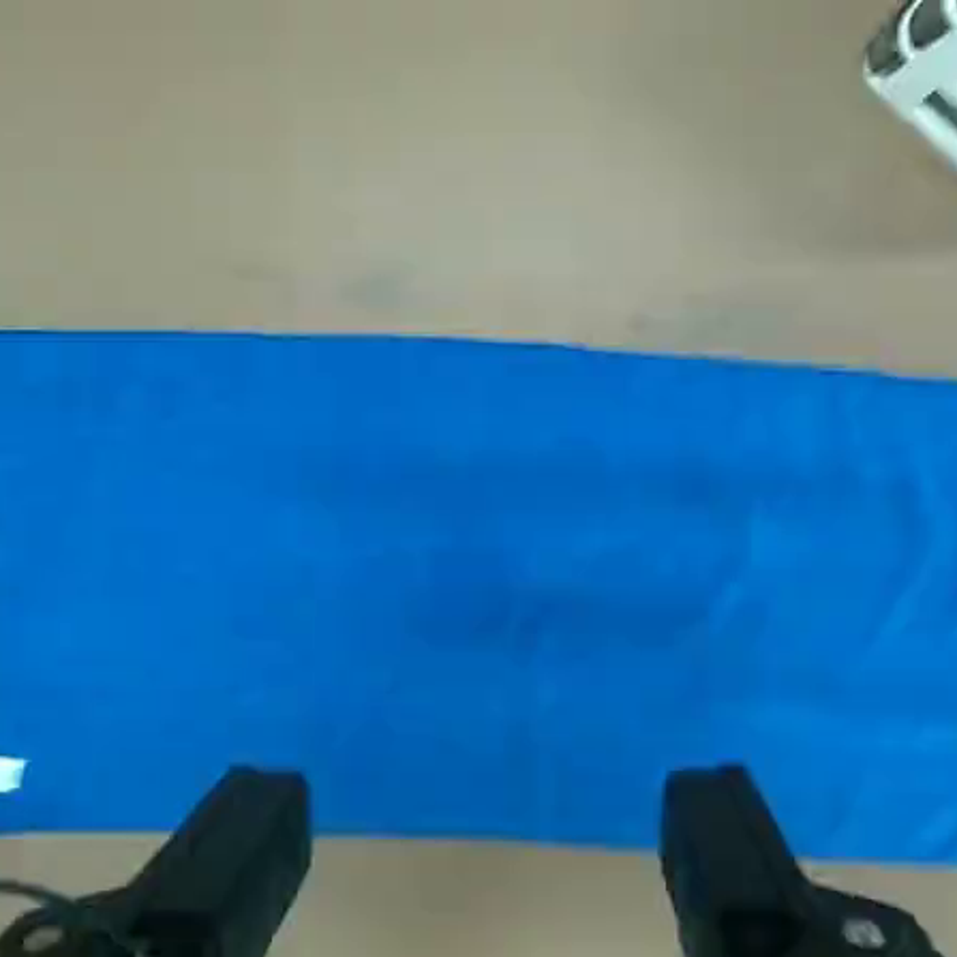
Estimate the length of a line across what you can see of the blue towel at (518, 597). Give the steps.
True size ~ 33.9 cm
Edge pixels: (511, 837), (526, 345)
Size in pixels = sqrt((526 - 511)**2 + (837 - 345)**2) = 492 px
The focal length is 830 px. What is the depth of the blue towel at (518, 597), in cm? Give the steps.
Depth = focal length * true size / size in pixels = 830 * 33.9 / 492 = 57.2 cm
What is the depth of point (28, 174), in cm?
49.6
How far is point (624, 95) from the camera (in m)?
0.490
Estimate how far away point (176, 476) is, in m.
0.527
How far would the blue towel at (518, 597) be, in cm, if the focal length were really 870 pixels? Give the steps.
Depth = focal length * true size / size in pixels = 870 * 33.9 / 492 = 59.9 cm
